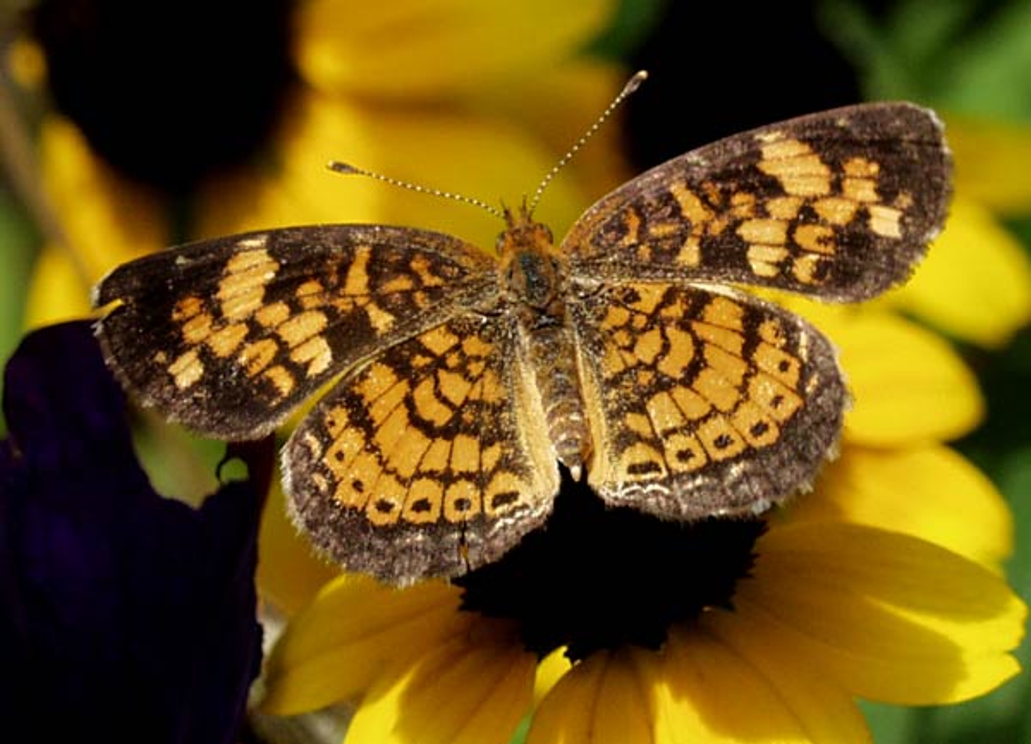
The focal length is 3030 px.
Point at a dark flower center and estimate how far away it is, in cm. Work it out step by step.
Position in the image: (610, 574)
Edges: (463, 598), (751, 554)
Size in pixels = √((751 − 463)² + (598 − 554)²) = 291 px
Physical size ≈ 1.2 cm
Distance from the camera = focal length × physical size ÷ size in pixels = 3030 × 1.2 ÷ 291 = 12.5 cm
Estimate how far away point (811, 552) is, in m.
0.127
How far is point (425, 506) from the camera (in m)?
0.115
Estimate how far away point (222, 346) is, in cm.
11.9
